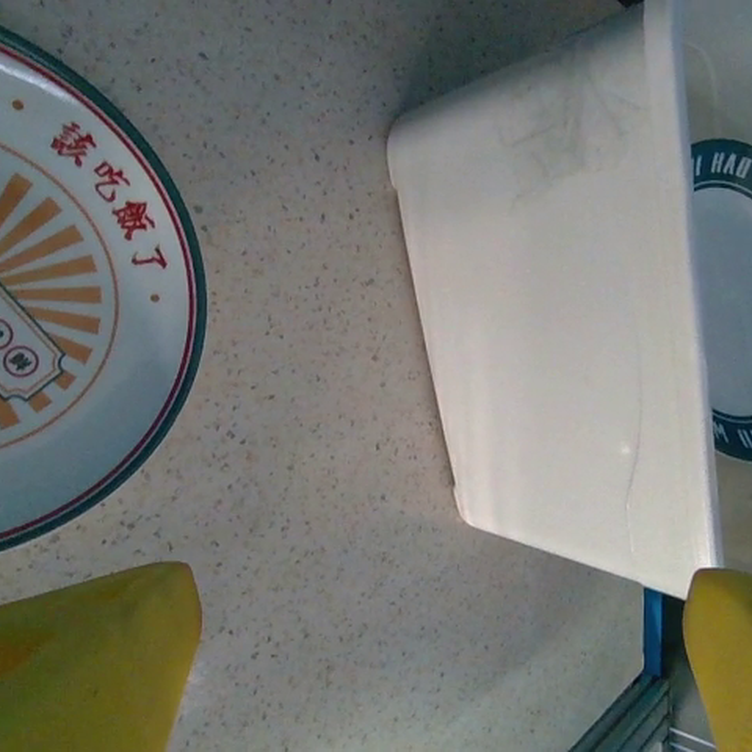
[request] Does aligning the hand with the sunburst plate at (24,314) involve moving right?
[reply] No
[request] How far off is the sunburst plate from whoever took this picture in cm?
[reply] The camera's distance to the sunburst plate comes out to 22.0 centimetres.
